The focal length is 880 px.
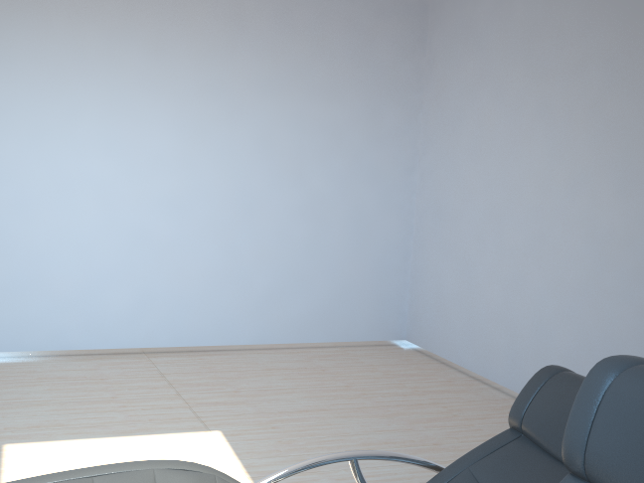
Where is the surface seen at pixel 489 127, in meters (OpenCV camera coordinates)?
(1.23, -0.84, 6.62)

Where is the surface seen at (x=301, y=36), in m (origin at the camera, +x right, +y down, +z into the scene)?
(-0.16, -1.63, 7.03)

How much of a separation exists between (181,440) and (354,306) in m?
2.87

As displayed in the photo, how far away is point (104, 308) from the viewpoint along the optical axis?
21.9ft

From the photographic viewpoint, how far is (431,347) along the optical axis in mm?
7331

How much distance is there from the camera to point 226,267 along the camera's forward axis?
7017 mm

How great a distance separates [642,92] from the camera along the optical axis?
5.21 m

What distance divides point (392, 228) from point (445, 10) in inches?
71.8

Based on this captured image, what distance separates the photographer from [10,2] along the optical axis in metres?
6.15

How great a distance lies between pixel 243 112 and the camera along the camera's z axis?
6920mm

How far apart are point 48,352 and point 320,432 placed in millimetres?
2471

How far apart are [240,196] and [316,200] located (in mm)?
661

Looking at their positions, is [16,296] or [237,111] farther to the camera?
[237,111]

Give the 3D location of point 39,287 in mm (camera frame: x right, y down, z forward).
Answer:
(-2111, 344, 6460)

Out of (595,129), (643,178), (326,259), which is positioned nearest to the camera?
(643,178)

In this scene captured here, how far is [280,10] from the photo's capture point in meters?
6.93

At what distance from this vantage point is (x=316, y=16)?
7057 mm

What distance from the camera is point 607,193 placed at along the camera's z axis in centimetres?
546

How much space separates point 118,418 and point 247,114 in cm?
276

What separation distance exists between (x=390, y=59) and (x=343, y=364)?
99.8 inches

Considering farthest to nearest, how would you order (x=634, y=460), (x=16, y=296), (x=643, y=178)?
(x=16, y=296)
(x=643, y=178)
(x=634, y=460)

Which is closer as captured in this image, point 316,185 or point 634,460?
point 634,460

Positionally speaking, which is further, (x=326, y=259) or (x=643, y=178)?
(x=326, y=259)
